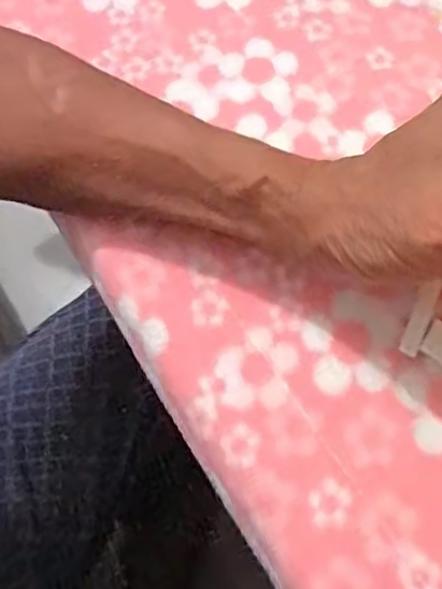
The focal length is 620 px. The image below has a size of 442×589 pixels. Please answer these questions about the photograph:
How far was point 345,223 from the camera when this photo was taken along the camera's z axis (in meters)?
0.206

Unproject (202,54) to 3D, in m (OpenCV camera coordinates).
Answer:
(-0.011, -0.133, 0.326)

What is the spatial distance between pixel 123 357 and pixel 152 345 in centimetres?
23.9

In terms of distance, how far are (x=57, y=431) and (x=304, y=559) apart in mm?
298

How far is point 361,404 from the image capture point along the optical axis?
265 millimetres

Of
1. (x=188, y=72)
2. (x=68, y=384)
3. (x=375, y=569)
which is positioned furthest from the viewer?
(x=68, y=384)

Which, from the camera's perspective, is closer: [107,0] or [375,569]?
[375,569]

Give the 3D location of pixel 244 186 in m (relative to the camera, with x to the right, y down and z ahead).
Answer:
(0.009, -0.042, 0.236)

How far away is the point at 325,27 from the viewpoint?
327 mm

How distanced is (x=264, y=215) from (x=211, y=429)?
0.304ft

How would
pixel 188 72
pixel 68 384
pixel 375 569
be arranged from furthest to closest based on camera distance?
pixel 68 384 → pixel 188 72 → pixel 375 569

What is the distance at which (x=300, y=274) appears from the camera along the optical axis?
11.10 inches

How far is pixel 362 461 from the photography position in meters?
0.258

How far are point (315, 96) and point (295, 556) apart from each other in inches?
8.31

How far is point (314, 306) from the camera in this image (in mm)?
278

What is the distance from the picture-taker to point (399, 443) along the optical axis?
10.22 inches

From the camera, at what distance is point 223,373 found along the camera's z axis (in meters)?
0.274

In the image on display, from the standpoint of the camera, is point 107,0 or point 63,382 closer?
point 107,0

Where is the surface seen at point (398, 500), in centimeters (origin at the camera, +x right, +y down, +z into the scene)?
(6.9, 7.7, 25.4)

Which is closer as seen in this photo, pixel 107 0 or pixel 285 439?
pixel 285 439

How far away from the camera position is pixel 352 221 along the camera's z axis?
0.204 m

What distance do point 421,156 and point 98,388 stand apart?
37.7 centimetres

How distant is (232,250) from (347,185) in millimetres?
91
